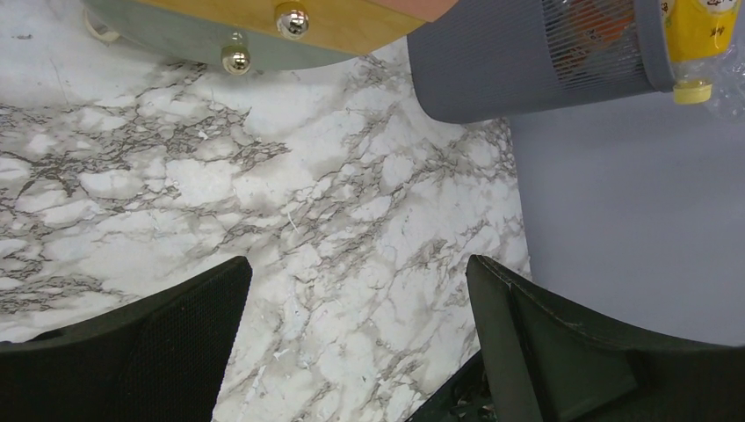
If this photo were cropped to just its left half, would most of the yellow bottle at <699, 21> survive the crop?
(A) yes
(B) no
(B)
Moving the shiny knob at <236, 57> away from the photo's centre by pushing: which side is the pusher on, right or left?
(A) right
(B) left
(A)
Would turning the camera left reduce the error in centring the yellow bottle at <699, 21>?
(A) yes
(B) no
(B)
